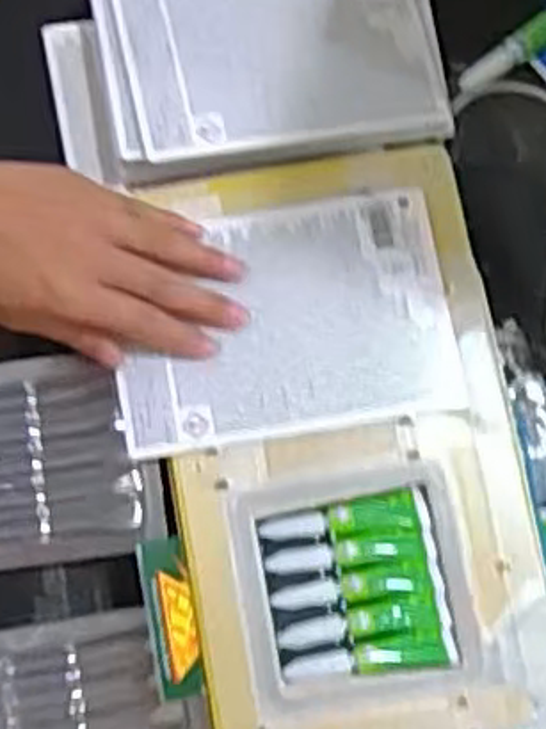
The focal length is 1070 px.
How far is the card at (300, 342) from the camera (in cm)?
53.8
